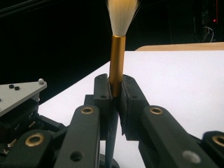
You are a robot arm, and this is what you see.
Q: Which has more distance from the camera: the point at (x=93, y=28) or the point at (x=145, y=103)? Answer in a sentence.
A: Ranking the point at (x=145, y=103) and the point at (x=93, y=28) by depth, the farther comes out as the point at (x=93, y=28).
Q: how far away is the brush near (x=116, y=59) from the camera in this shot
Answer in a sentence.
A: Looking through the camera, the brush near (x=116, y=59) is about 94mm away.
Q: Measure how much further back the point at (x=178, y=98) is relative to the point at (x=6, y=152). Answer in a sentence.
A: Subtracting the depth of the point at (x=6, y=152) from that of the point at (x=178, y=98) gives 138mm.
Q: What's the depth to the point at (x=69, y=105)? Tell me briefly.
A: The point at (x=69, y=105) appears at a camera distance of 389mm.
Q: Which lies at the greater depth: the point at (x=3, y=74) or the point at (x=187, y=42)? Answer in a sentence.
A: Of the point at (x=3, y=74) and the point at (x=187, y=42), the one sitting further away is the point at (x=187, y=42).
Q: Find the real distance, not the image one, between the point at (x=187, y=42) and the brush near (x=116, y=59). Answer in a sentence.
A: The real-world distance between the point at (x=187, y=42) and the brush near (x=116, y=59) is approximately 1552mm.
